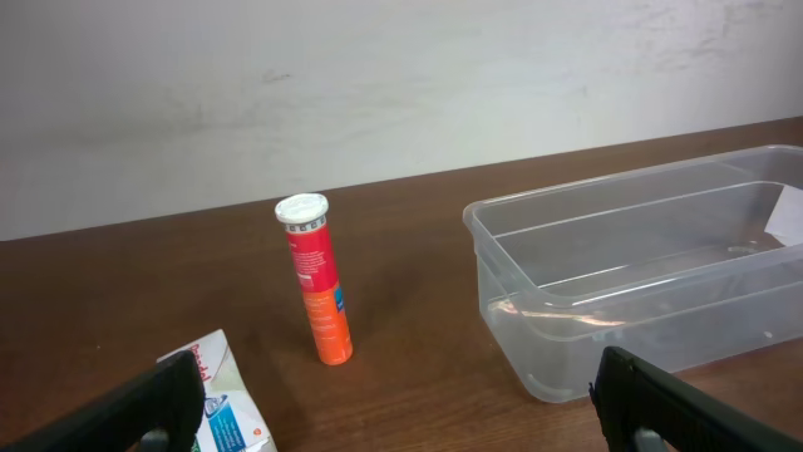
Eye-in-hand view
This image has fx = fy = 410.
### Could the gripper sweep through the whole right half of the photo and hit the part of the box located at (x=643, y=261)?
yes

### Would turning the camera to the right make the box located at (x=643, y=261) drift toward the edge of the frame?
no

